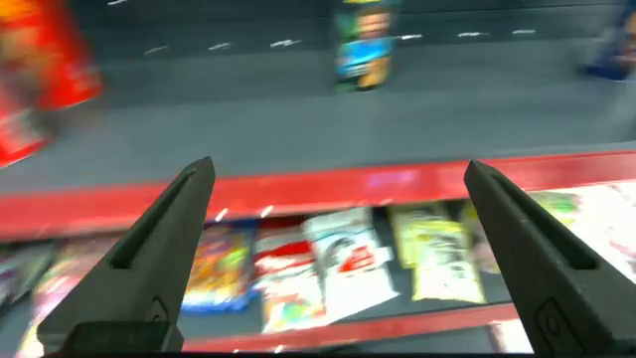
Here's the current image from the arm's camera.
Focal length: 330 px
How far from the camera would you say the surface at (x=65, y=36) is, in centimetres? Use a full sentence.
Seen from the camera, the surface at (x=65, y=36) lies at a depth of 40.3 cm.
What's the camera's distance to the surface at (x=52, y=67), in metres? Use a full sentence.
The surface at (x=52, y=67) appears at a camera distance of 0.402 m.
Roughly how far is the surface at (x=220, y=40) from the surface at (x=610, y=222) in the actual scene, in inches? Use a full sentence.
The distance separating the surface at (x=220, y=40) and the surface at (x=610, y=222) is roughly 32.5 in.
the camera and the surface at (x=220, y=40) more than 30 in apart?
no
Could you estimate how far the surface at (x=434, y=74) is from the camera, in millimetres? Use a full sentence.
The range from the camera to the surface at (x=434, y=74) is 500 mm.
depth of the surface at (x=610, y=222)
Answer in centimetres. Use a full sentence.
The distance between the lens and the surface at (x=610, y=222) is 66.1 cm.
